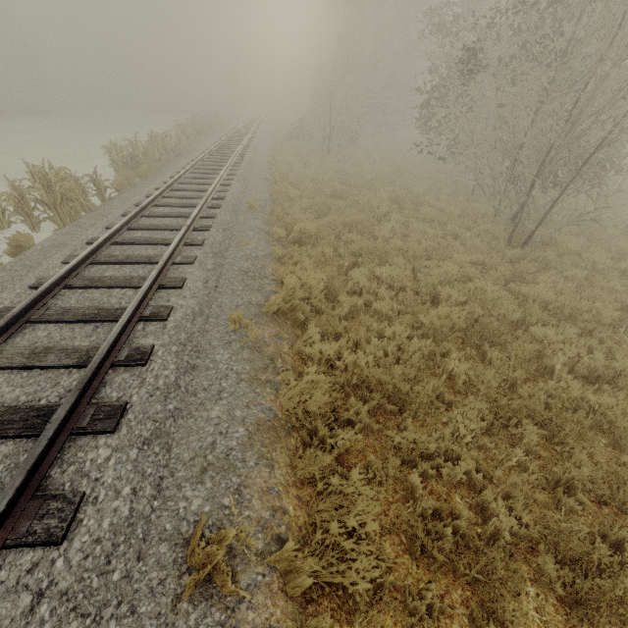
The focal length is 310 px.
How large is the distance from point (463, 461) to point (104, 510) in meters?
3.57

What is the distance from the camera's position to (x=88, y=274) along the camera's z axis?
19.5ft

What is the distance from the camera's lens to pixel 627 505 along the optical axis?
3.51 metres

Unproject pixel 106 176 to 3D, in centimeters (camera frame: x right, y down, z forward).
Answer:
(-1074, -713, 1625)

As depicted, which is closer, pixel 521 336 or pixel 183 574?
pixel 183 574

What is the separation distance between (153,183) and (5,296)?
8433mm

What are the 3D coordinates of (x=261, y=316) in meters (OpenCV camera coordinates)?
(-0.92, 0.04, 5.51)

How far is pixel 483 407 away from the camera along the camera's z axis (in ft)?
14.0

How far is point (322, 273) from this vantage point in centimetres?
697

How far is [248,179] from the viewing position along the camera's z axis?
14047 mm

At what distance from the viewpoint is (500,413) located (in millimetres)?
4266

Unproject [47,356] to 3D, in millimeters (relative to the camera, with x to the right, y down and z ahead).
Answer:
(-3417, 547, 4027)

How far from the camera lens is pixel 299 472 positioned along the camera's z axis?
11.3ft

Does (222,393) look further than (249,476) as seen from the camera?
Yes

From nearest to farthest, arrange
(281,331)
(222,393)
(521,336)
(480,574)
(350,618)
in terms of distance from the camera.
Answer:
(350,618), (480,574), (222,393), (281,331), (521,336)

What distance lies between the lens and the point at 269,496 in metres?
3.09

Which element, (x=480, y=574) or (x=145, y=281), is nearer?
(x=480, y=574)

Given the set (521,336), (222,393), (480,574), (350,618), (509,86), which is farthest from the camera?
(509,86)

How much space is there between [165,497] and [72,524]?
69cm

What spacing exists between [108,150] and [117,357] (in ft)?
51.5

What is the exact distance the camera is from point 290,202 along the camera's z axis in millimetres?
11984
